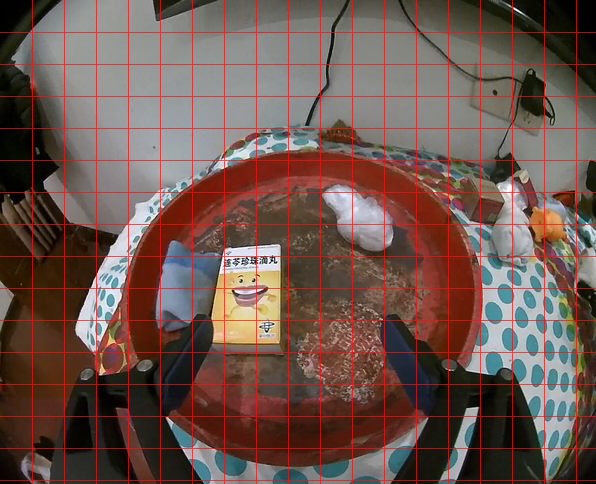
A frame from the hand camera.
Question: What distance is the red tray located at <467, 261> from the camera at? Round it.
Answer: 16cm.

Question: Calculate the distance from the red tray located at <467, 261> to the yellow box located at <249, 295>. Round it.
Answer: 18cm.

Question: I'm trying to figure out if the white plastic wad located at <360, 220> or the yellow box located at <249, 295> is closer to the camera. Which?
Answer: The yellow box.

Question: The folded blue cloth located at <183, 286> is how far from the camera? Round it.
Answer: 16cm.

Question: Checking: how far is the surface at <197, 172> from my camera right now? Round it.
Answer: 57cm.

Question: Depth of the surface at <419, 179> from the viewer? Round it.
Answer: 30cm.

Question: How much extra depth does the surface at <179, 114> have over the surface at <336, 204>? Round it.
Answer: 22cm.

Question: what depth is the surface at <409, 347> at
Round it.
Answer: 7cm.

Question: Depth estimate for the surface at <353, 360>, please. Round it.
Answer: 15cm.

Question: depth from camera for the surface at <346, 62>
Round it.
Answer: 29cm.

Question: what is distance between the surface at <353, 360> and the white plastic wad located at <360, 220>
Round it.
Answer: 12cm.

